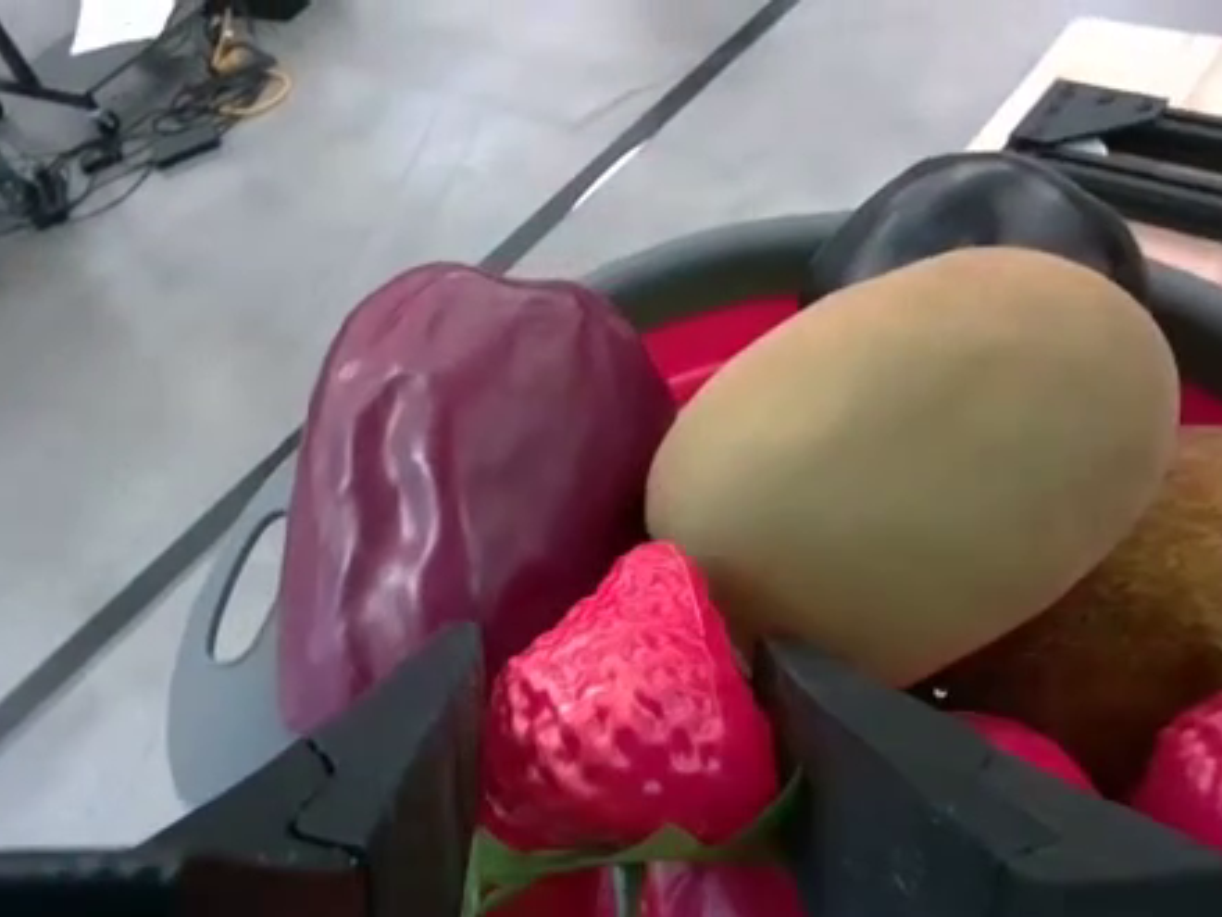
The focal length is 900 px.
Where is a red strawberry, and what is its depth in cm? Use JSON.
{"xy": [626, 740], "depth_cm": 9.0}
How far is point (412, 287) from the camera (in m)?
0.146
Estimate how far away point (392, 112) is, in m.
2.388
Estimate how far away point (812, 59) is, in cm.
210.8
